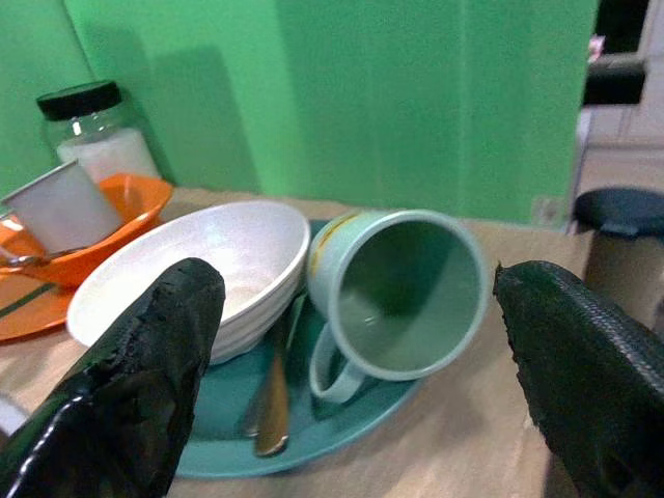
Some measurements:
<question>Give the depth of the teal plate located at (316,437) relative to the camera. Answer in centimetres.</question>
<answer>18.9 cm, roughly.</answer>
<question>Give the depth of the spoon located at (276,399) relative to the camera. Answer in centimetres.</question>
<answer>21.6 cm, roughly.</answer>
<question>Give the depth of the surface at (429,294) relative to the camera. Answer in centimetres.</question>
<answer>23.1 cm, roughly.</answer>
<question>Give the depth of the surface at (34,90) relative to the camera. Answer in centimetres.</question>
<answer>53.2 cm, roughly.</answer>
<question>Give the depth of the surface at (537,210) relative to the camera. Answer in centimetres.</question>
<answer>32.7 cm, roughly.</answer>
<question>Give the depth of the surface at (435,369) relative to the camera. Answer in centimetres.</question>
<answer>20.2 cm, roughly.</answer>
